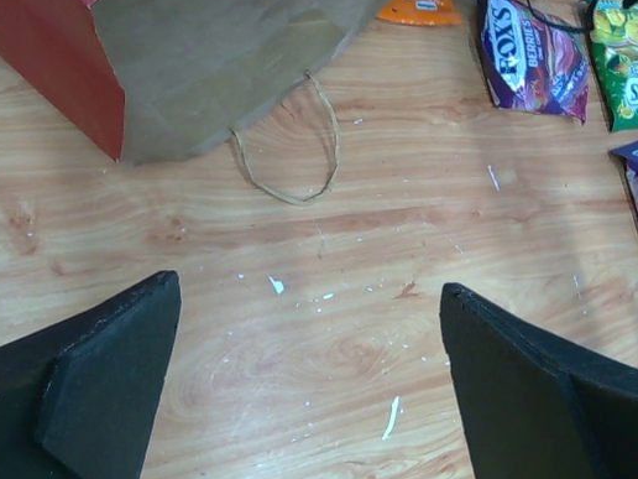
In this image, the depth of the green packet at (626, 56) is roughly 58.1 cm.
The purple packet at (534, 62) is roughly 10.1 cm across.
Between the bag at (163, 37) and the purple packet at (534, 62), the nearer to the camera turns out to be the bag.
